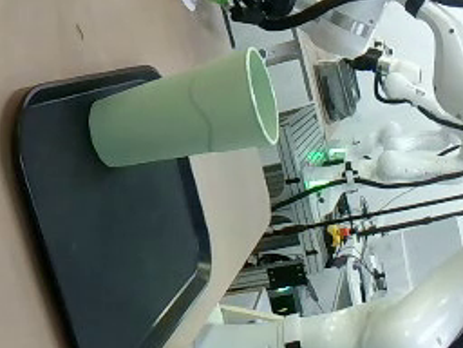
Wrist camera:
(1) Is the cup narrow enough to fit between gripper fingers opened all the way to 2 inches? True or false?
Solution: false
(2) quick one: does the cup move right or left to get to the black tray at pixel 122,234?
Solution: left
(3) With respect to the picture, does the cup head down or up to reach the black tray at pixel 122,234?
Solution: down
